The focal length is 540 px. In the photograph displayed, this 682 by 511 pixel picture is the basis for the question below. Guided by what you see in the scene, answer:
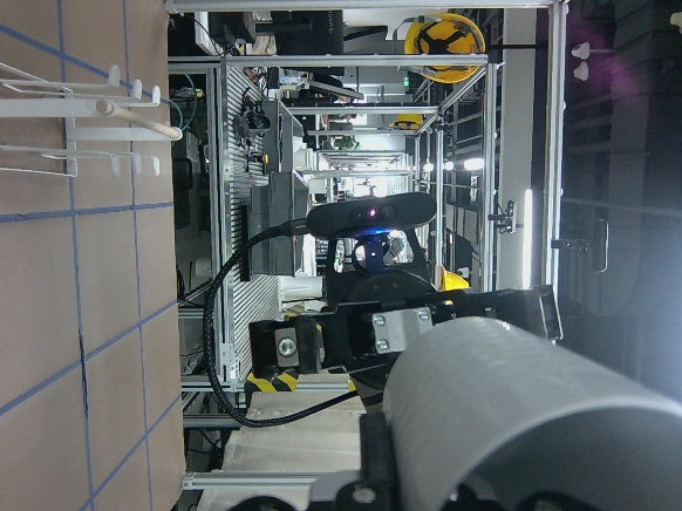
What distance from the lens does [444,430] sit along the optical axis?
0.357 ft

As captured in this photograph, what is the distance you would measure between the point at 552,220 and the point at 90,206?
100.1 centimetres

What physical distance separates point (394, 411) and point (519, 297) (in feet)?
0.511

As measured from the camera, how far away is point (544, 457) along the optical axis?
164mm

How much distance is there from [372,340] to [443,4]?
1.178 m

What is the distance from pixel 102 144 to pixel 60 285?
0.274 m

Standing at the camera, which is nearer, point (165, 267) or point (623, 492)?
point (623, 492)

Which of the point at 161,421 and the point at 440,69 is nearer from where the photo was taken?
the point at 161,421

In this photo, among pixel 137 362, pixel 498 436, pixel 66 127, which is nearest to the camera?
pixel 498 436

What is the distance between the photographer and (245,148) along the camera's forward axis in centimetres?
207.7

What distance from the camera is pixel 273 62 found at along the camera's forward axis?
1.835 metres

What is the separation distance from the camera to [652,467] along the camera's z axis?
13.6cm

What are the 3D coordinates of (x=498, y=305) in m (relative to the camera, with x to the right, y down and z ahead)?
(0.081, 0.026, 0.277)

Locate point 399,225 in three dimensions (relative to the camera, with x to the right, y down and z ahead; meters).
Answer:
(0.038, -0.020, 0.355)

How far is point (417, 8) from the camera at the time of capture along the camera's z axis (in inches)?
50.62

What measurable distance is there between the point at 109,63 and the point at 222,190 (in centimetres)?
90.3

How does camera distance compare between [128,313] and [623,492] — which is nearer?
[623,492]

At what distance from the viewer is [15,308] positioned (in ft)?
2.363

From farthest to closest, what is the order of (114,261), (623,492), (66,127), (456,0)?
1. (456,0)
2. (114,261)
3. (66,127)
4. (623,492)

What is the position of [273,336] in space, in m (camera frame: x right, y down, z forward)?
(-0.033, 0.039, 0.263)

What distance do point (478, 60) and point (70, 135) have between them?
1381 mm

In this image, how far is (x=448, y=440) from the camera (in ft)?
0.345

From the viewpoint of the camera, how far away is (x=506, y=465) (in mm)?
168
